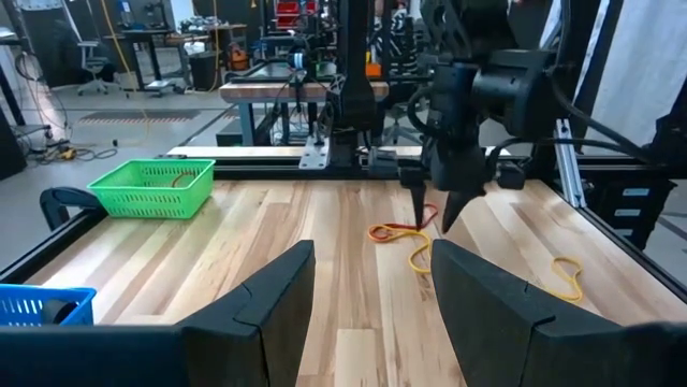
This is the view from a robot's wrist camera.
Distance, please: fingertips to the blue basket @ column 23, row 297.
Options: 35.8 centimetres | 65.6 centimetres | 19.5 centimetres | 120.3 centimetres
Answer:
35.8 centimetres
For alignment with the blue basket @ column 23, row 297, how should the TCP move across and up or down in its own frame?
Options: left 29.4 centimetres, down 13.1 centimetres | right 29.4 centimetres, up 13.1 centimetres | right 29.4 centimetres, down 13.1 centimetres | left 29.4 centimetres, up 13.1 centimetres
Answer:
left 29.4 centimetres, down 13.1 centimetres
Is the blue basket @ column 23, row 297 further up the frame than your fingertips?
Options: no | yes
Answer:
no
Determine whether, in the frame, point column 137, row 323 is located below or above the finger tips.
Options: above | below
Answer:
below
